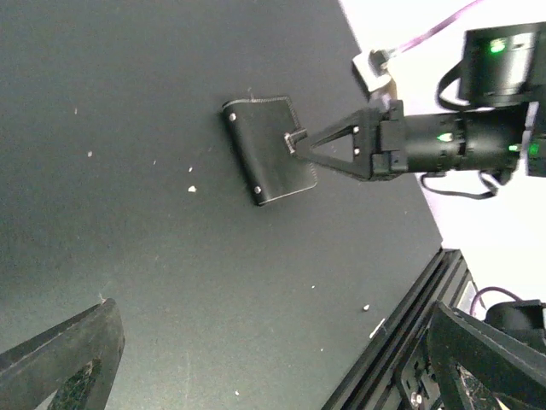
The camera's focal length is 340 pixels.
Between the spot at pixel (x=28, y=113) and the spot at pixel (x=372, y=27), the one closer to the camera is the spot at pixel (x=28, y=113).
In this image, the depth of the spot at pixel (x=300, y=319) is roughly 31.5 cm.
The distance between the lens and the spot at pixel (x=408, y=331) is 43.4 cm.
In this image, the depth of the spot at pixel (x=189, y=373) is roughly 22.7 cm.
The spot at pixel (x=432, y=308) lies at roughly 49.6 cm from the camera.
